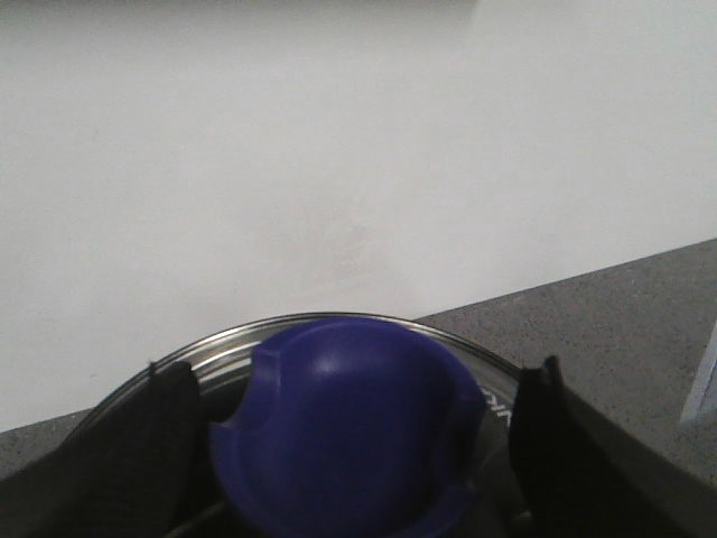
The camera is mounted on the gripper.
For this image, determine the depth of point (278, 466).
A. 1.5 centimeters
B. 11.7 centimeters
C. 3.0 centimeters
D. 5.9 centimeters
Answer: B
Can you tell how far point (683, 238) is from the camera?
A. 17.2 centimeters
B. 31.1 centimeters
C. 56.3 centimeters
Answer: C
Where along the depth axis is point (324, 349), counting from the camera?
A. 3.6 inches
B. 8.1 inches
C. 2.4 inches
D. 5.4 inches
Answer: D
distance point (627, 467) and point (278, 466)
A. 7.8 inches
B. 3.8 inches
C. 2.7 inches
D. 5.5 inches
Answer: C
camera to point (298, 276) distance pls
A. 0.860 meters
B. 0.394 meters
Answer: B
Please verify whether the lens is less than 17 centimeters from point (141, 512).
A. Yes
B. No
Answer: A
